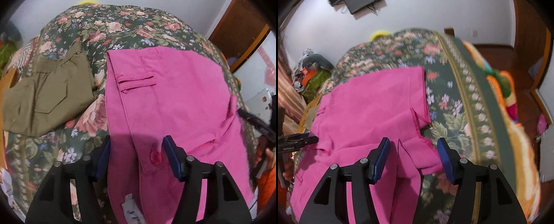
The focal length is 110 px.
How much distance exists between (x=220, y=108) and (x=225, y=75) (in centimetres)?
17.6

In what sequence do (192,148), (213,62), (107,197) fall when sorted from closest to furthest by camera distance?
(107,197) → (192,148) → (213,62)

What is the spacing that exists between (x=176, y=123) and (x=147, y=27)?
27.4 cm

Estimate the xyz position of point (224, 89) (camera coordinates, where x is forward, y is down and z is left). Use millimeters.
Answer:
(206, -56, -223)

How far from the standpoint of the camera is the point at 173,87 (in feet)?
0.481

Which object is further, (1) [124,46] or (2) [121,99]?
(1) [124,46]

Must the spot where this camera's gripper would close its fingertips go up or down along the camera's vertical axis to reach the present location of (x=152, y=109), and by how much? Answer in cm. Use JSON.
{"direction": "up", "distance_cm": 3.6}

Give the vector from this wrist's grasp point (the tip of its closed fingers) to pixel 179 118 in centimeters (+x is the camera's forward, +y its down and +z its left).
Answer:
(0.2, -2.4, -5.4)

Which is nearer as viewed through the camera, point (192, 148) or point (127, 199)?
point (127, 199)

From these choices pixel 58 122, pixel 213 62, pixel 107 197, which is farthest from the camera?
pixel 213 62

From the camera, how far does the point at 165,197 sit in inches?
3.38

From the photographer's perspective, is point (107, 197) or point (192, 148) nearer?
point (107, 197)

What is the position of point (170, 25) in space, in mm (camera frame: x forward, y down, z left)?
(277, -309, -115)

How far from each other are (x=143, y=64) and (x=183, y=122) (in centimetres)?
9.6

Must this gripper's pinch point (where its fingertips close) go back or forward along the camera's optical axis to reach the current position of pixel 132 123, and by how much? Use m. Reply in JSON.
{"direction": "back", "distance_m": 0.023}

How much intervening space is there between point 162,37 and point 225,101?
214 mm

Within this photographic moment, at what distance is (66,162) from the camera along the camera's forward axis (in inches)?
4.08

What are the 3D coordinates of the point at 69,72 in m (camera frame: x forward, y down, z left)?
(0.178, -0.081, 0.145)

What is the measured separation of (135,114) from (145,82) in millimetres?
44

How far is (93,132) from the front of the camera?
0.123 metres

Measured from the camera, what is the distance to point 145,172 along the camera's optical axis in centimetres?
9.2

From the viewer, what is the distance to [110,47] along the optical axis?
173 millimetres

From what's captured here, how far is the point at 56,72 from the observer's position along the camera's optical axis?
0.614 feet

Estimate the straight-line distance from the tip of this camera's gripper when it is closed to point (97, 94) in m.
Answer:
0.081

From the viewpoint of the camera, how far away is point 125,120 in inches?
4.26

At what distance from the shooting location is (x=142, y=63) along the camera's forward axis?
138 mm

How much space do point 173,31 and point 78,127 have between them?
36.5 cm
